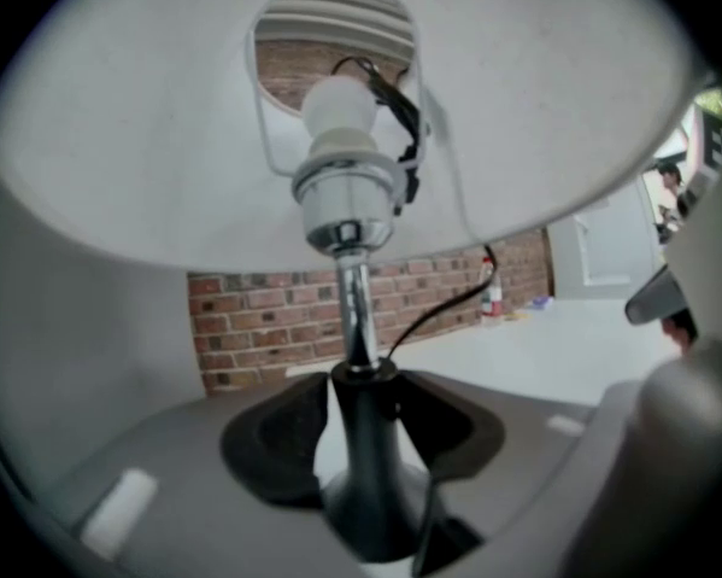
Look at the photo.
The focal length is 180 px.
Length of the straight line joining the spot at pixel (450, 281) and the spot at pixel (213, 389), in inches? 36.5 inches.
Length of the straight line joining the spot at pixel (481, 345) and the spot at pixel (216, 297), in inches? 28.7 inches.
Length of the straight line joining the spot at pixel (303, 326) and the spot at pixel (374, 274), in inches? 11.0 inches.
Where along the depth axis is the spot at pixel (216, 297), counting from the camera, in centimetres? 44.9 centimetres.
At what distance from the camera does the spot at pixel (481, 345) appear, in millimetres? 395 millimetres.
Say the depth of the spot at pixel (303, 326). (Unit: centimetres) 52.7 centimetres.
